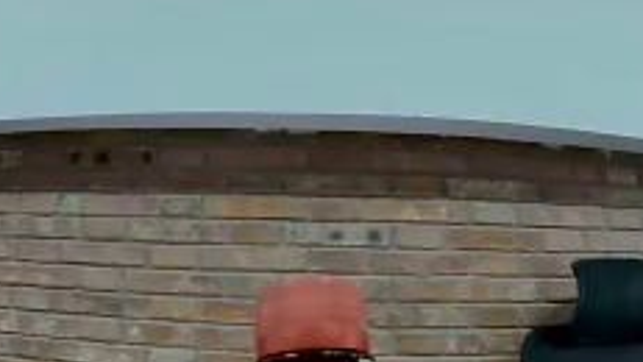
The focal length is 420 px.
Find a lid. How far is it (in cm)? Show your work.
Location: (302, 313)
Edges: (257, 320), (362, 312)
Apparent span = sqrt((362 - 257)^2 + (320 - 312)^2) = 105 px
Actual span: about 2.5 cm
Depth = focal length * actual span / apparent span = 420 * 2.5 / 105 = 10.0 cm
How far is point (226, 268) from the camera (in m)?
0.890
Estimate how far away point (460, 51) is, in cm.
78.7
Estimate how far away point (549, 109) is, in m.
0.778
